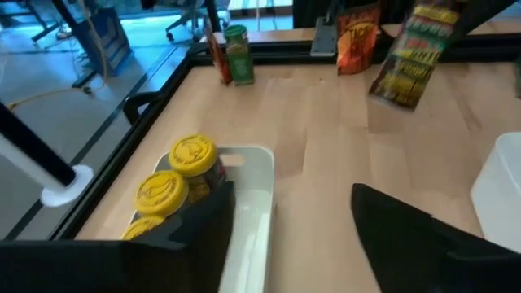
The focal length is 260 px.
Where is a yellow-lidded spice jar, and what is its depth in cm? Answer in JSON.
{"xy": [194, 159], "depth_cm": 26.4}
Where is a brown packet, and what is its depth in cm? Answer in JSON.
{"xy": [356, 19], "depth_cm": 45.3}
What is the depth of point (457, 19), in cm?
20.9
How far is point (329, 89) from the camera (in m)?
0.49
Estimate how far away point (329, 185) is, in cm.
35.1
